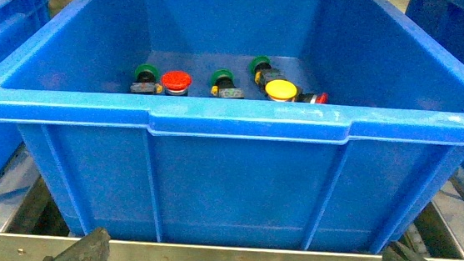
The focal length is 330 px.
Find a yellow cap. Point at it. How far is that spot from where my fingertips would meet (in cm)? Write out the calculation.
Where the fingertips would meet: at (243, 240), depth ≈ 10.2 cm
Yellow cap: at (279, 90), depth ≈ 50.2 cm
Forward = object depth - fingertip depth = 50.2 - 10.2 = 40.0 cm
Right of the fingertips ≈ 9.0 cm
Down from the fingertips ≈ -14.2 cm
Total distance = √(forward² + right² + down²) = √(40.0² + 9.0² + (-14.2)²) = 43.4 cm
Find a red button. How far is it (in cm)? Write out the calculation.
Position in the image: (176, 80)
Edges: (161, 80), (192, 80)
Apparent size = 192 - 161 = 31 px
True size ≈ 4.7 cm
Distance = focal length × true size / apparent size = 330 × 4.7 / 31 = 50.0 cm
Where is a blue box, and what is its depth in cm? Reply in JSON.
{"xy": [444, 5], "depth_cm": 47.9}
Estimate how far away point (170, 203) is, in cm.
26.5
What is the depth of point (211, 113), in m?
0.192
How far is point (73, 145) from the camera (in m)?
0.226
